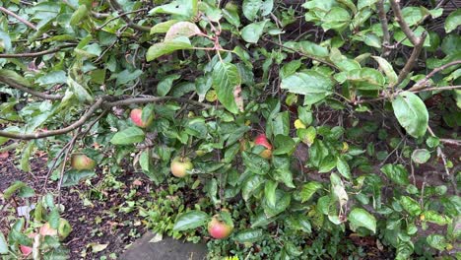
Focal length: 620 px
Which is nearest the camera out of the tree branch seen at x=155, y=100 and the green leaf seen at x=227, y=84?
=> the green leaf
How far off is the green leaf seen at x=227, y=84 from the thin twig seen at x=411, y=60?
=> 1.2 feet
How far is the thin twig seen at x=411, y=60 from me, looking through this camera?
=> 3.5 feet
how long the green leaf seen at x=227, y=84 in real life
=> 0.3 feet
